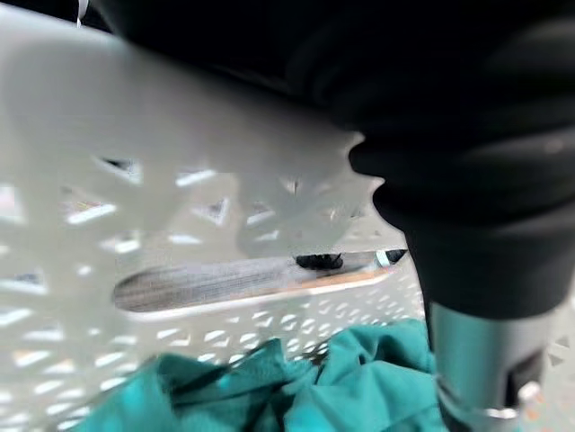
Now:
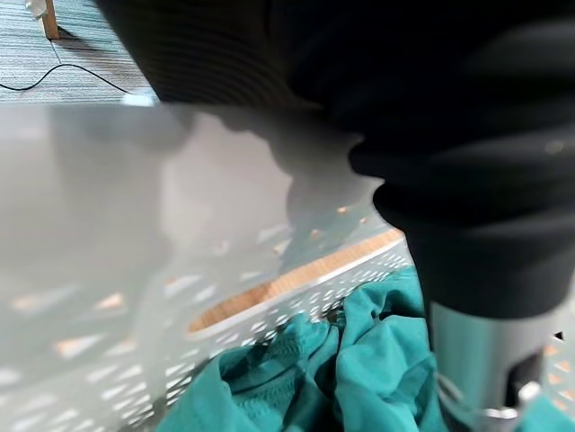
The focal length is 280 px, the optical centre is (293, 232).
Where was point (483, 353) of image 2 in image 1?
moved
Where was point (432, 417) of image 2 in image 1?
out of view
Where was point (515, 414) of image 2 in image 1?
on the gripper
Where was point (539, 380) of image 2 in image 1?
on the gripper
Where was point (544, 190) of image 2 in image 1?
on the gripper
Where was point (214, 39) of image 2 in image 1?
moved
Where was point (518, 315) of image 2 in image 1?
on the gripper
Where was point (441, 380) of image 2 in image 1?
on the gripper
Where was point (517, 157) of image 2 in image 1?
on the gripper
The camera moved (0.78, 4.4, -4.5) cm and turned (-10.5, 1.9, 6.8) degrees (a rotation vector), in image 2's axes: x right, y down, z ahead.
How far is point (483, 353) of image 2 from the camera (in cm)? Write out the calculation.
In image 1: it moved, so can't triangulate
Depth by eye: about 6.8 cm
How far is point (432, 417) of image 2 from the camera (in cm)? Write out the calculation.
In image 1: out of view, so can't triangulate
Depth by eye: about 16.5 cm
